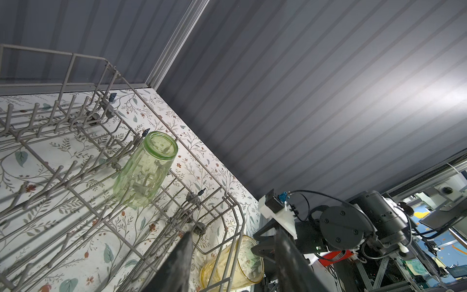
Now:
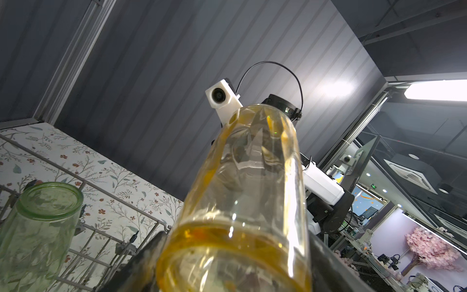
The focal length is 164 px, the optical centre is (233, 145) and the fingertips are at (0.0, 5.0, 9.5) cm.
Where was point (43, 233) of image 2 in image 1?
[150, 167]
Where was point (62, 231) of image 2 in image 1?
[162, 170]
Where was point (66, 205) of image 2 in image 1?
[167, 152]
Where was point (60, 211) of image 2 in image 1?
[164, 154]
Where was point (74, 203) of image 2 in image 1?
[172, 151]
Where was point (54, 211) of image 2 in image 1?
[161, 153]
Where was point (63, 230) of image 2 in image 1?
[162, 169]
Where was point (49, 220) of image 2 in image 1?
[158, 158]
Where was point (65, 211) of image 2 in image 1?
[166, 155]
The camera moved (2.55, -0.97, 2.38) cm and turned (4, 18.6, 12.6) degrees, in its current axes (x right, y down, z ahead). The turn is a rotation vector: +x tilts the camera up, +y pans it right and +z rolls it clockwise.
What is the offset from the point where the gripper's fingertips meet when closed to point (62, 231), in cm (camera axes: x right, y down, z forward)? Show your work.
Same point in image 1: (162, 170)
Lens distortion: small
With the camera's turn undone = (162, 170) rotated by (-4, -18.6, -12.6) degrees = (95, 215)
Shift in x = 95 - 62 = 33 px
Pixels from centre = 95 - 233 = -138 px
Depth = (focal length * move right - pixels from centre * move ahead) / shift = (164 * 2.55 - (-138) * 2.38) / 33 = (418.2 - (-328.44)) / 33 = 746.64 / 33 = 22.6 cm
Right of the camera ≈ -23.7 cm
Down from the camera ≈ 11.1 cm
Offset = (right, down, depth) - fingertips = (-23.7, 11.1, 22.6) - (0.0, 5.0, 9.5) = (-23.7, 6.1, 13.1) cm
Between the fingers? no
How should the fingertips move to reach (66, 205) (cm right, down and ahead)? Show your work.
Same point in image 1: (167, 152)
Lens distortion: small
With the camera's turn undone = (167, 152) rotated by (-4, -18.6, -12.6) degrees = (98, 191)
Shift in x = 98 - 66 = 32 px
Pixels from centre = 98 - 233 = -135 px
Depth = (focal length * move right - pixels from centre * move ahead) / shift = (164 * 2.55 - (-135) * 2.38) / 32 = (418.2 - (-321.3)) / 32 = 739.5 / 32 = 23.1 cm
Right of the camera ≈ -23.6 cm
Down from the camera ≈ 8.0 cm
Offset = (right, down, depth) - fingertips = (-23.6, 8.0, 23.1) - (0.0, 5.0, 9.5) = (-23.6, 3.0, 13.6) cm
Between the fingers? no
